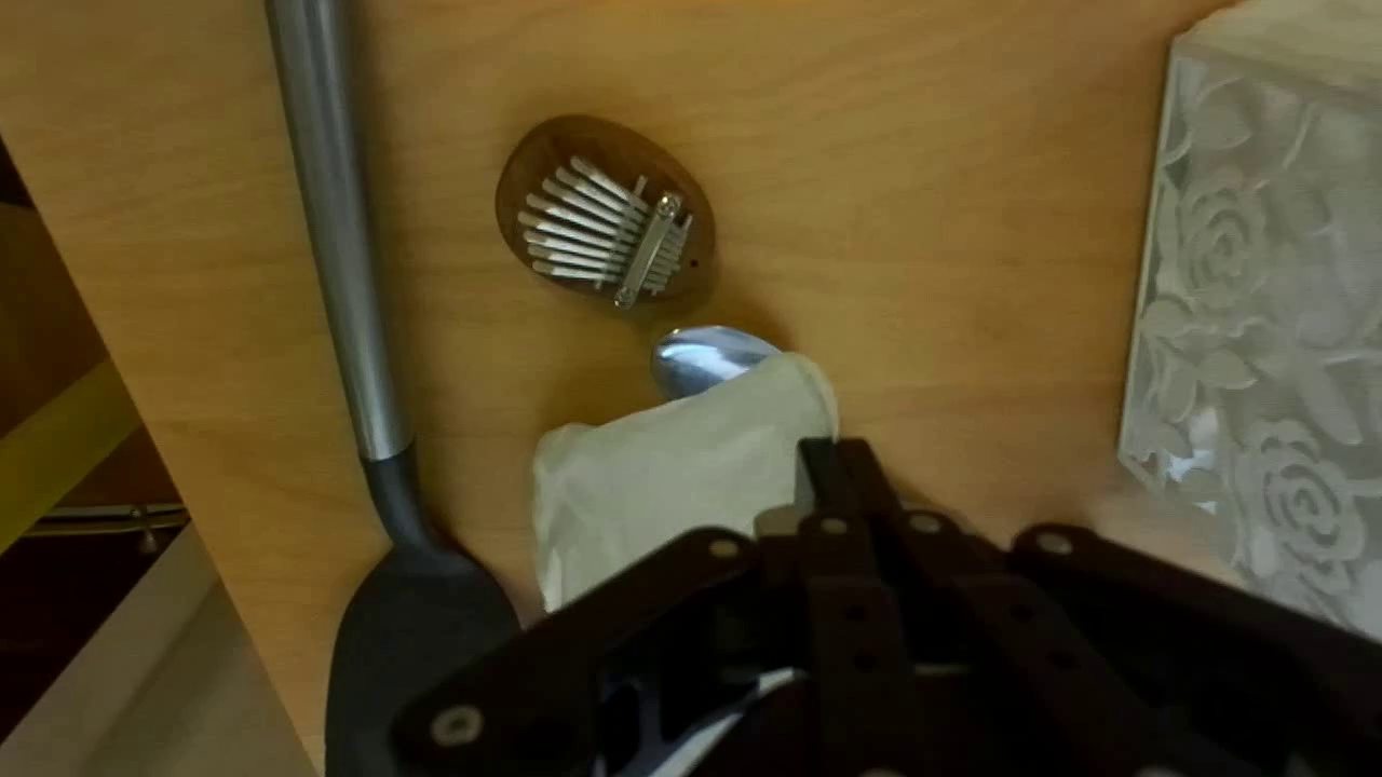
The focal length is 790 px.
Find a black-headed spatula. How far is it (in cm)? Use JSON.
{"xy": [421, 638], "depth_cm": 34.2}
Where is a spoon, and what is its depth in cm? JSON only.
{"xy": [696, 357], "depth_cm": 26.3}
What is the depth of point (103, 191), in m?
0.258
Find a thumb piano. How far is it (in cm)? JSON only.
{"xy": [604, 210], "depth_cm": 23.8}
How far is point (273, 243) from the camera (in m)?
0.268
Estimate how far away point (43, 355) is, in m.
1.234
